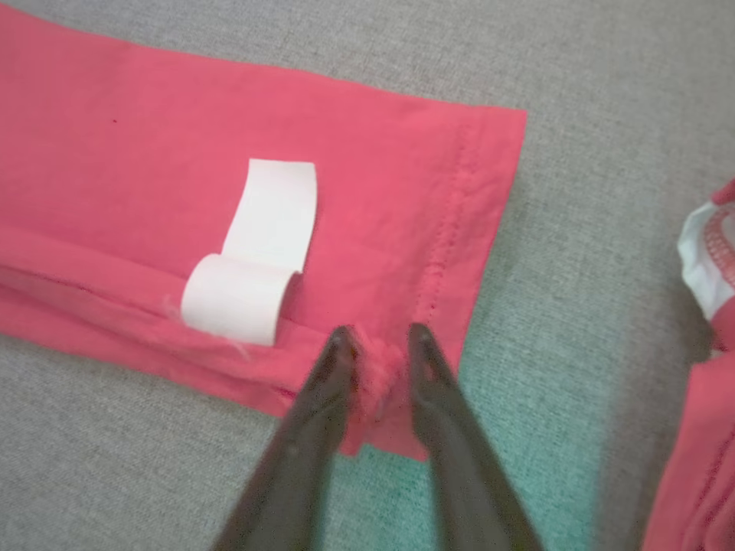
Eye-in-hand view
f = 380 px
If I'm looking through this camera, how far away is the spot at <82, 63>, in m? Answer: 0.157 meters.
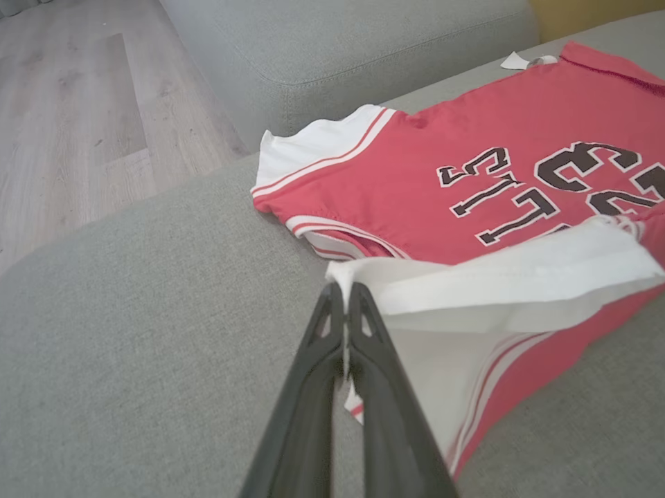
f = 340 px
If I'm looking through this camera, how far away is the garment seen at <524, 139>, in m? Answer: 0.287 meters.
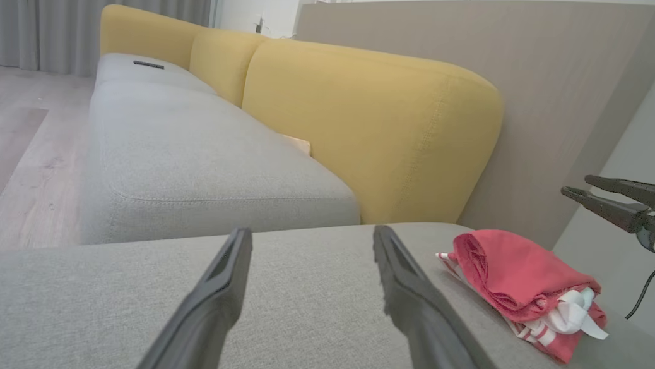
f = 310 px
If I'm looking through this camera, how far away is the garment seen at <513, 271>, in m? Answer: 0.364 meters.
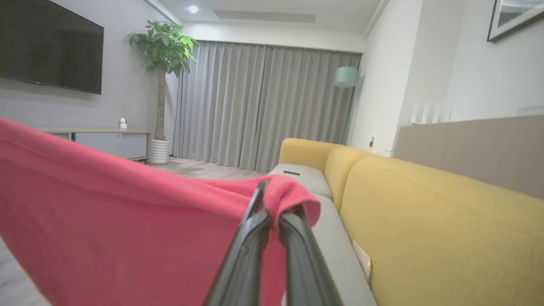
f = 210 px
If I'm looking through this camera, how far away is the curtains seen at <255, 106>, in m? Answer: 3.531 meters.
